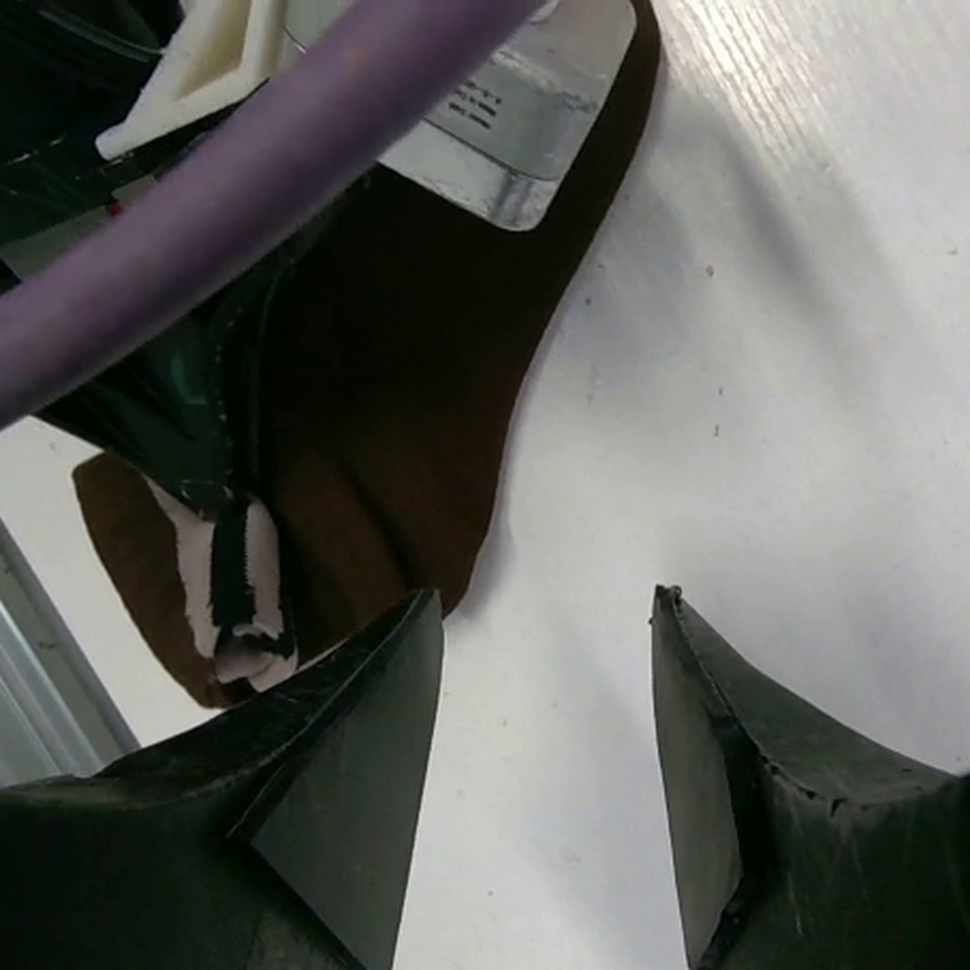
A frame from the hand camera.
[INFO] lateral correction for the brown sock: Left: 0.039 m
